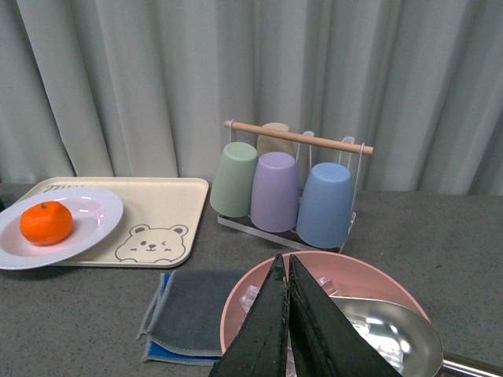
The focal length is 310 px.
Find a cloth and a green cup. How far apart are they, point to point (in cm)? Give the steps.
Cloth: pixel (181, 323), depth ≈ 39.4 cm
Green cup: pixel (233, 181), depth ≈ 48.2 cm
Gap in the image plane ≈ 19.4 cm
Depth gap = 48.2 - 39.4 = 8.8 cm
Straight-line distance = √(gap in the image plane² + depth gap²) = √(19.4² + 8.8²) = 21.3 cm
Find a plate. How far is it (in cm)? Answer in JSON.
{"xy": [97, 208], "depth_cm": 61.3}
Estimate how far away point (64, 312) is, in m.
0.425
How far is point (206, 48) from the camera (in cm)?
55.5
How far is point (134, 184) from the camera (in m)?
0.710
